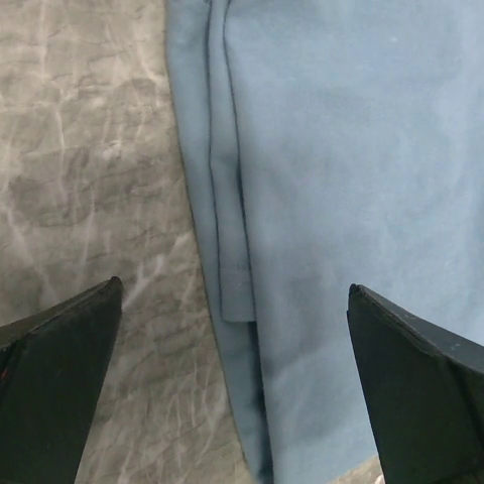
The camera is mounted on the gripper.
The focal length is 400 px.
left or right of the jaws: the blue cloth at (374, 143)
right
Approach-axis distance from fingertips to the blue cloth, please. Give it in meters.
0.089
